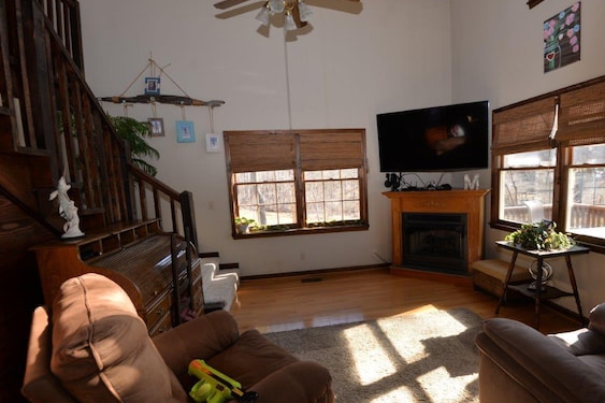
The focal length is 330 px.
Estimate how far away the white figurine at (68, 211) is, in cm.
202.7
